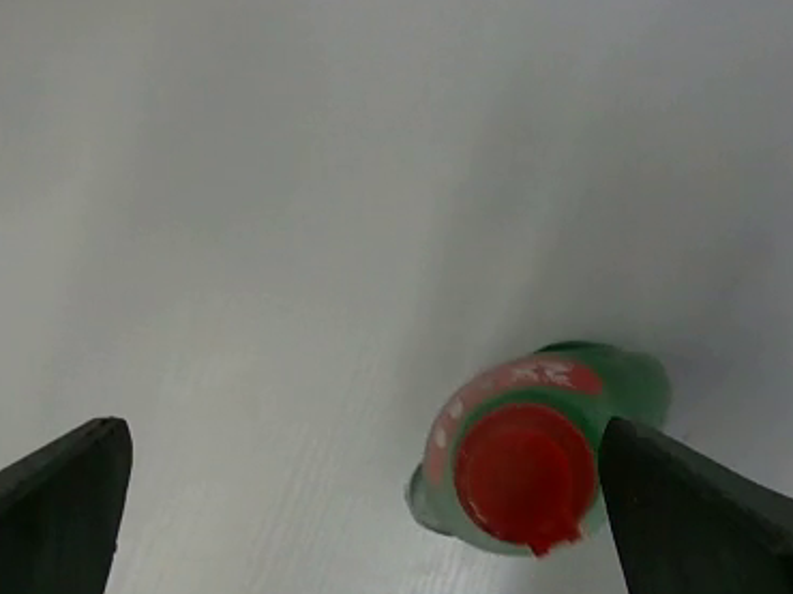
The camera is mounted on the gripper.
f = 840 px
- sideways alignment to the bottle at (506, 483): right 31 mm
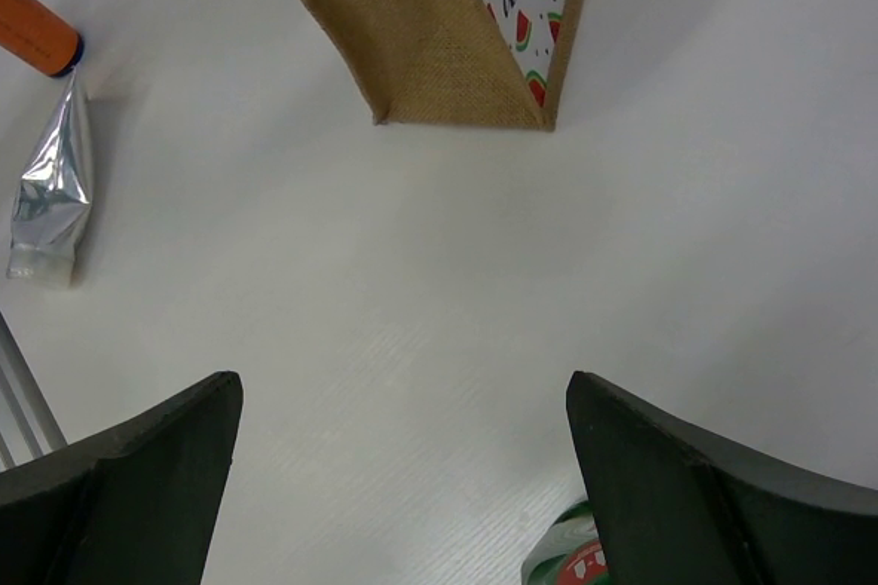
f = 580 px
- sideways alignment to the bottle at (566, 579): right 54 mm
